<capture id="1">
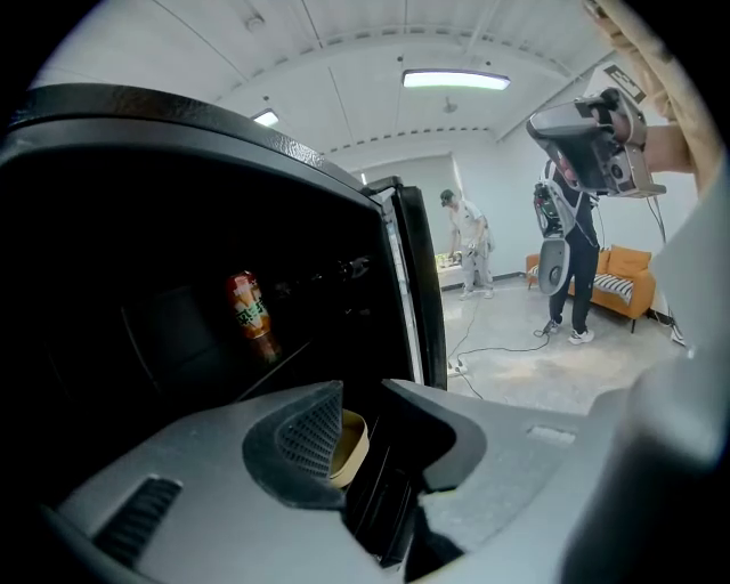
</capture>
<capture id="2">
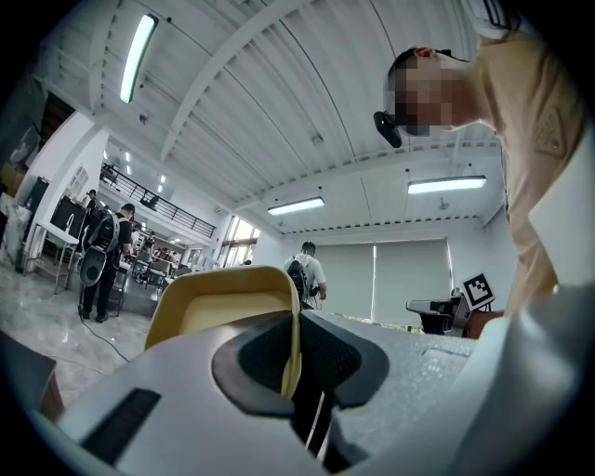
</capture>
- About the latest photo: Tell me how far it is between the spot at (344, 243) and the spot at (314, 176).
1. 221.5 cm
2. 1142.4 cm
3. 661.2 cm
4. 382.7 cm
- 1
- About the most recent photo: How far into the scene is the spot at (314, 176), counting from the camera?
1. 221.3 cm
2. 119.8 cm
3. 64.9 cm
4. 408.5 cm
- 1
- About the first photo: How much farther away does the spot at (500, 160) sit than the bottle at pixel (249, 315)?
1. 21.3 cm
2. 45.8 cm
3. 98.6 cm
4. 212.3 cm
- 4
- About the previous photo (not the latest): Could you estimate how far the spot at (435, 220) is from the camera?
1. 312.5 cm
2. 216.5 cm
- 1
